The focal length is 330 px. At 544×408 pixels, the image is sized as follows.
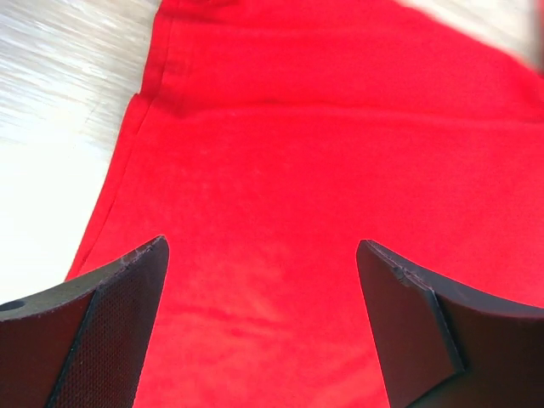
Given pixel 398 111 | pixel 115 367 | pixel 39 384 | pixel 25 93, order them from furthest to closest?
pixel 398 111 → pixel 25 93 → pixel 115 367 → pixel 39 384

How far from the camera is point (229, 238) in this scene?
12.13 inches

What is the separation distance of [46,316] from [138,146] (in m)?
0.23

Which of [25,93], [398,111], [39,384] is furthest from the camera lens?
[398,111]

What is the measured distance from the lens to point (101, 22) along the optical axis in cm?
25.9

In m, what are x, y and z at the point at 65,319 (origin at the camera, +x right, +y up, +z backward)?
(-0.045, -0.025, -0.072)

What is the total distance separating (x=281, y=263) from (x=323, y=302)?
0.206 ft

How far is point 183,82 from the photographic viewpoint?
27.6cm

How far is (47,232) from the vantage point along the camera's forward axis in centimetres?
27.5

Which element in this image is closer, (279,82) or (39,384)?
(39,384)

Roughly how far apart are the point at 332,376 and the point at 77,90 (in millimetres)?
363

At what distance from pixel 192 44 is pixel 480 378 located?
286 millimetres

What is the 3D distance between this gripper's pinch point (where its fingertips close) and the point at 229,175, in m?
0.16

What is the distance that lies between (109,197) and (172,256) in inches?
2.91

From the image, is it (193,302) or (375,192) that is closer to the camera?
(193,302)

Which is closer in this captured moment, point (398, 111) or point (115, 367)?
point (115, 367)

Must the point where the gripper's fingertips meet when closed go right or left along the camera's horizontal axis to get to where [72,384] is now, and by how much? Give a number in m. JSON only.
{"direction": "left", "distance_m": 0.042}

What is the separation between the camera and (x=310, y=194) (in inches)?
12.53

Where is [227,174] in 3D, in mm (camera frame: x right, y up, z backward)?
(-40, 28, -298)

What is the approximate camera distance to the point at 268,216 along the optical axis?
1.026 feet

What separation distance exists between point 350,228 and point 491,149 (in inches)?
7.01

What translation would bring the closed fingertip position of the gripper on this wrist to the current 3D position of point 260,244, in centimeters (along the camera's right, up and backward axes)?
(-0.8, -1.8, -16.7)

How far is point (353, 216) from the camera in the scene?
33.3 cm

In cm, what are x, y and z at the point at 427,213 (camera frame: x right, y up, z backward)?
(16.4, -0.8, -35.1)

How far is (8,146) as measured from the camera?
0.26 metres

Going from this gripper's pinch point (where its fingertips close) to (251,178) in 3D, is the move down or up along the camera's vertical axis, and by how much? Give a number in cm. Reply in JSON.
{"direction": "up", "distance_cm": 4.3}

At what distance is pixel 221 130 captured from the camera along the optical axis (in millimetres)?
290
